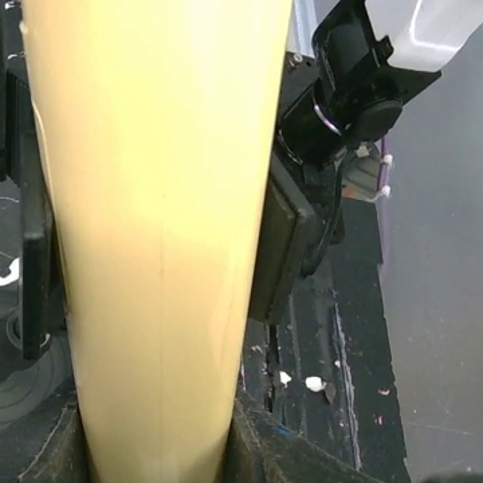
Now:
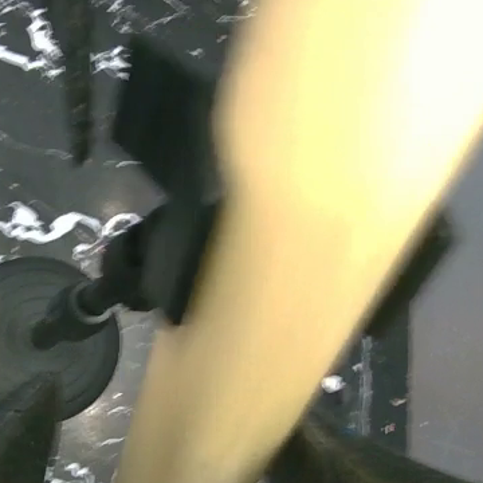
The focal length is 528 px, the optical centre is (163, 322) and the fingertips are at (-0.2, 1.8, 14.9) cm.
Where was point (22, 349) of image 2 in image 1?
out of view
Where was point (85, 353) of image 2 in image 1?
[38, 379]
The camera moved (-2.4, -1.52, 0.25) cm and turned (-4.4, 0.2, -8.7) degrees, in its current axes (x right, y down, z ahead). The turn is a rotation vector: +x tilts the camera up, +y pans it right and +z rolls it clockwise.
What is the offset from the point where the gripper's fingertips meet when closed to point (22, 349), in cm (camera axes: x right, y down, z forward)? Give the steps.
Match in image 1: out of view, so can't triangulate
Estimated depth ≈ 34.6 cm
Right of the camera = (x - centre x) × depth / focal length = (22 - 163) × 34.6 / 528 = -9.2 cm
Down from the camera = (y - centre y) × depth / focal length = (349 - 322) × 34.6 / 528 = 1.8 cm
From the fingertips = (right, down, depth) - fingertips = (-9.2, 1.8, 34.6) - (-0.2, 1.8, 14.9) = (-9.0, 0.0, 19.7) cm
Between the fingers? no
